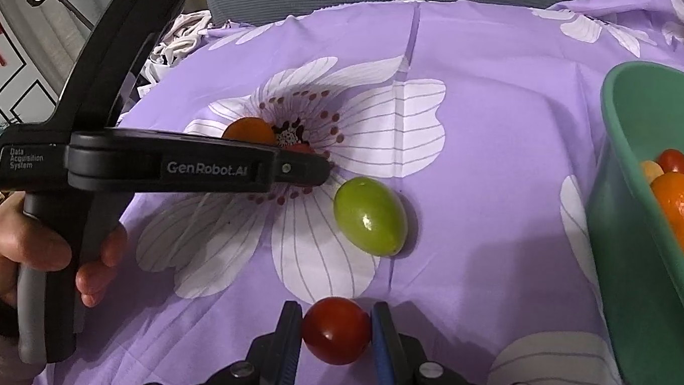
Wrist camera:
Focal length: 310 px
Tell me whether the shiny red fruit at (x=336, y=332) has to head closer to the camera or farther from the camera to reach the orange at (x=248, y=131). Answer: Farther
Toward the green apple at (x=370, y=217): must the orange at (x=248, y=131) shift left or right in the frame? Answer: Right
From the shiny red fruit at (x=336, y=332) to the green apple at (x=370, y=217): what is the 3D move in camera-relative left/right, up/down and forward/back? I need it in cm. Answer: Right by 1.5 cm, then up by 4.3 cm, then forward by 3.1 cm
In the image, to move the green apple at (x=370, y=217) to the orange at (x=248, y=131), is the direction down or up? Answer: Up
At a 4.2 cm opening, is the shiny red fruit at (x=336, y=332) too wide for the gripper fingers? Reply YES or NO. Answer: NO
